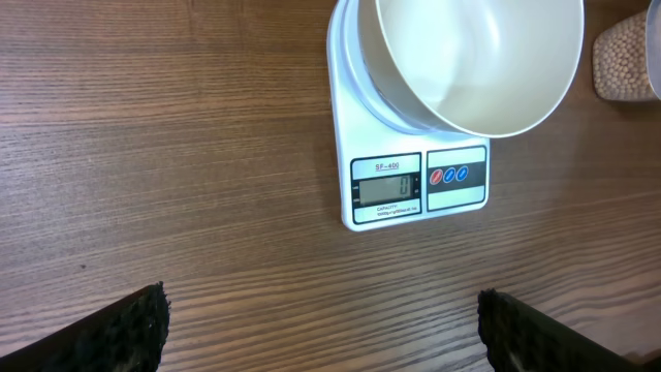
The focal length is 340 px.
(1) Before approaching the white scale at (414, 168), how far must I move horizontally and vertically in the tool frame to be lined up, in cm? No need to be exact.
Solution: Right by 7 centimetres / down by 4 centimetres
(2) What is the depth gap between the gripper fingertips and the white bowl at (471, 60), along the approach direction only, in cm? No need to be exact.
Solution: 23 centimetres
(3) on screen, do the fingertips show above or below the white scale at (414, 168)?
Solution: Below
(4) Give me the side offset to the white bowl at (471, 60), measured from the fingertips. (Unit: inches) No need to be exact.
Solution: Right by 5 inches
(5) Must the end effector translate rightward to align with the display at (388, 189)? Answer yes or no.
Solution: Yes
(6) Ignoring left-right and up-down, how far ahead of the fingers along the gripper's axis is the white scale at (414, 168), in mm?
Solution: 196 millimetres
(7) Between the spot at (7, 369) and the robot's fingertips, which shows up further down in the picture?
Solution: The spot at (7, 369)
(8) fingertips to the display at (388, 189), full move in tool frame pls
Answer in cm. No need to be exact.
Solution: Right by 5 centimetres / down by 5 centimetres / forward by 18 centimetres
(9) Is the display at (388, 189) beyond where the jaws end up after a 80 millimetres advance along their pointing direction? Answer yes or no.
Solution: Yes
